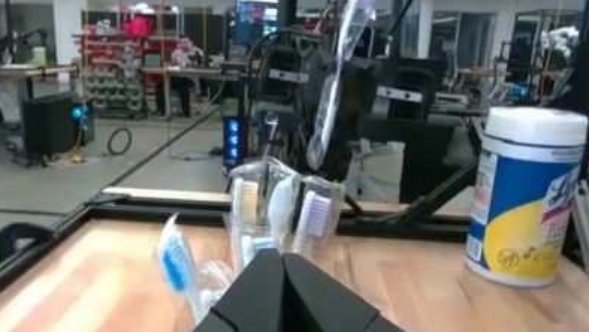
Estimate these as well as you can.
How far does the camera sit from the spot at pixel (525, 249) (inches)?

27.6 inches

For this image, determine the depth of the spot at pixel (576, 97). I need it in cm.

74.6 centimetres

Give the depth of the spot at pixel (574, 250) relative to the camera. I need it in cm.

82.0 centimetres

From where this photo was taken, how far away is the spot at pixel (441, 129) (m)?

1.262 metres

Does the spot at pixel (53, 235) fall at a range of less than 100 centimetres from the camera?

Yes

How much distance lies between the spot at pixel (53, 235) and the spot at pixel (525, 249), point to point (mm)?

696 millimetres

